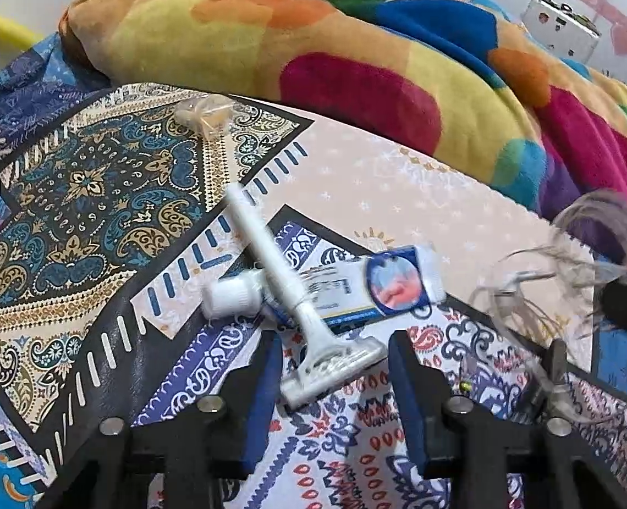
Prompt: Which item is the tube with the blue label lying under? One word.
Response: Razor

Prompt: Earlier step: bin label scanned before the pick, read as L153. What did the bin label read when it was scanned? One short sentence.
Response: The bin label read L153.

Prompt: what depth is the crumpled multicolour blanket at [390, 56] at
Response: Around 0.237m

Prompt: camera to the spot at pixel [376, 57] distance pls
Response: Around 0.235m

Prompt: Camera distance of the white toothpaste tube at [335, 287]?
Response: Around 0.140m

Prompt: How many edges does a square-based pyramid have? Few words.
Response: Eight edges

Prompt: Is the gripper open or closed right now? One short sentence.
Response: The gripper is open.

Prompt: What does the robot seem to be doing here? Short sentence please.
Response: It seems to be about to pick up the white razor.

